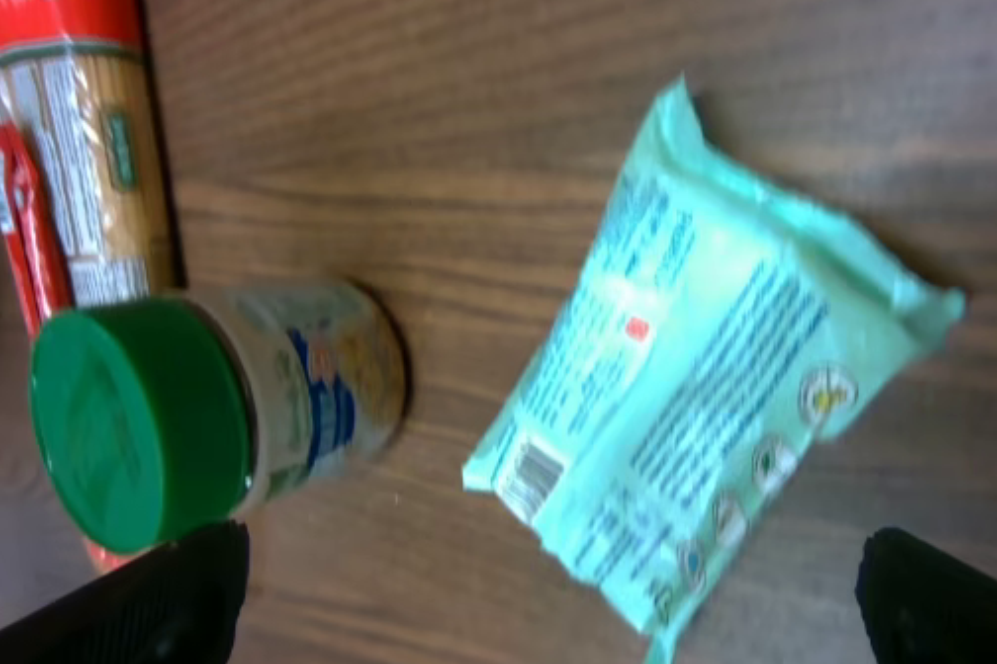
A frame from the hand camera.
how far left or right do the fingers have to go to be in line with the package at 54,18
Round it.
0.19m to the left
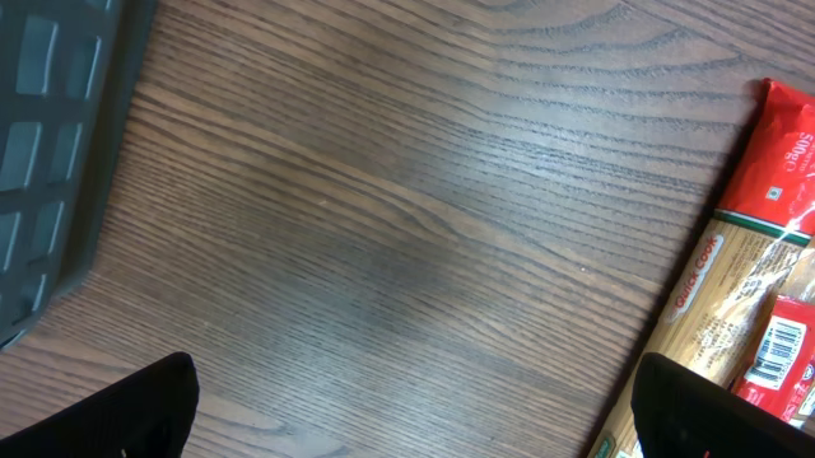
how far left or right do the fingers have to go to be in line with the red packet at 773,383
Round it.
0.17m to the right
